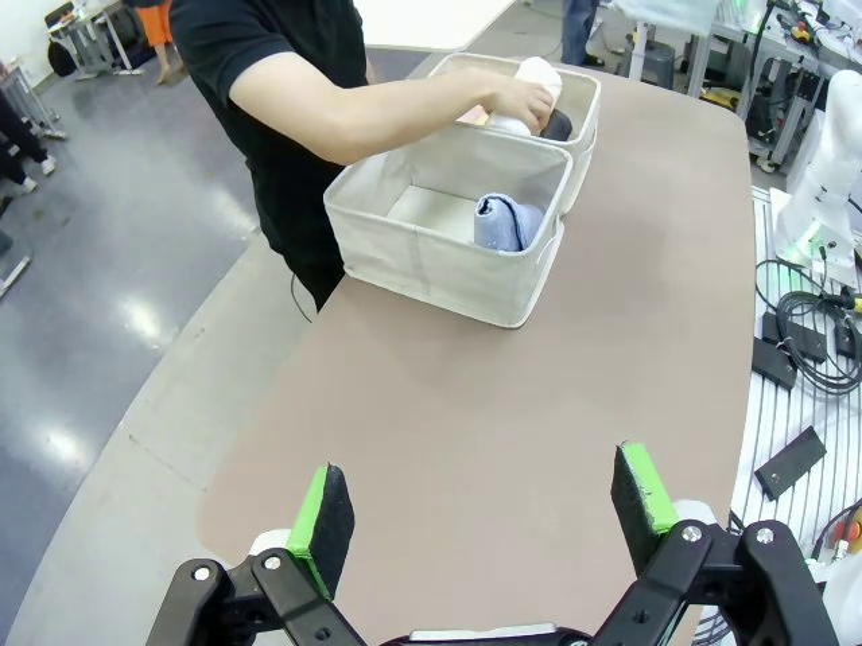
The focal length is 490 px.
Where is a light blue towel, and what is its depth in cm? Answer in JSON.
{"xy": [507, 225], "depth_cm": 51.3}
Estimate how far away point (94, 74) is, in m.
3.689
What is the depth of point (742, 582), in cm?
7.6
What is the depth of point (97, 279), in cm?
201.1
